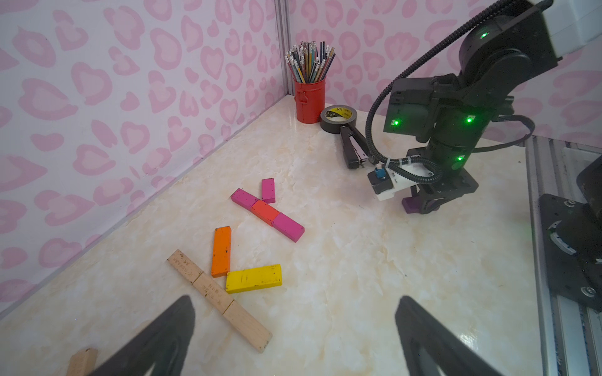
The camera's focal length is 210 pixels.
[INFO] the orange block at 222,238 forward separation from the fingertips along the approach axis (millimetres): 255
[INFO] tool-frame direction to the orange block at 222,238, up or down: down
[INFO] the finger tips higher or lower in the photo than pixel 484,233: lower
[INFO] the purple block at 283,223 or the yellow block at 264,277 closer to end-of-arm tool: yellow block
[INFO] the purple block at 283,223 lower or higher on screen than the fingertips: higher
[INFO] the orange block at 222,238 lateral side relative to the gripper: left
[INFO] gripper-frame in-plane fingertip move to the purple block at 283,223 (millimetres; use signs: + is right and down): [-22, 159]
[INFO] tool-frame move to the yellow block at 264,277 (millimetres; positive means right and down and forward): [-49, 192, 183]
